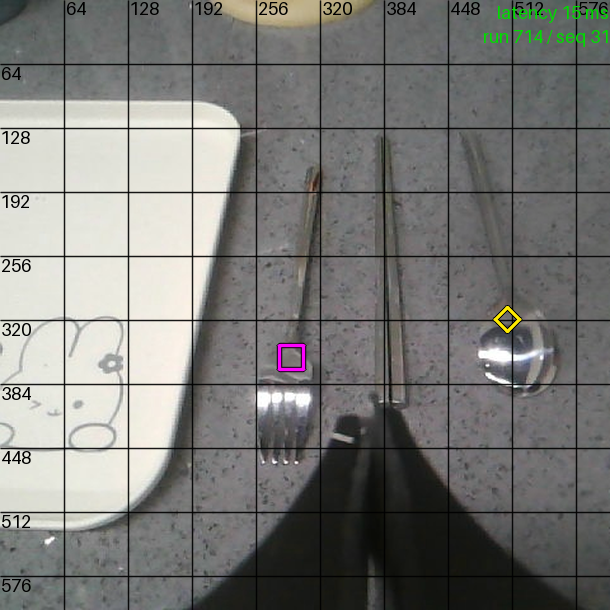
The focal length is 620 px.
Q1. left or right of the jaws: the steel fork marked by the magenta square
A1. I'd say left.

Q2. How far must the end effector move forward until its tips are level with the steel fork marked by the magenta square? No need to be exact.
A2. Around 17 cm forward.

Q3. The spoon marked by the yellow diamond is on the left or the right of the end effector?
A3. Looks like right.

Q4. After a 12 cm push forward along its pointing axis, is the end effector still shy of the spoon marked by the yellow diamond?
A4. yes

